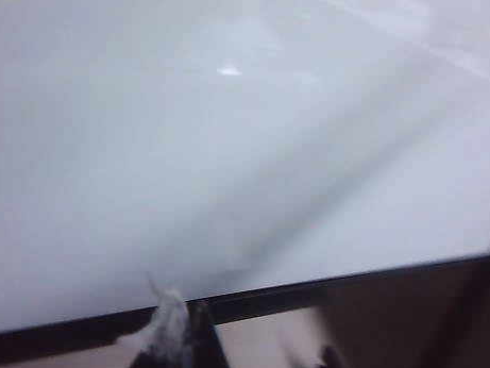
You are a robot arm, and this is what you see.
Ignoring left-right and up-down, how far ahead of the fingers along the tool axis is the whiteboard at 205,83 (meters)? about 0.339 m
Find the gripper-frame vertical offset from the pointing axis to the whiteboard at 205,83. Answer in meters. down: 0.098 m
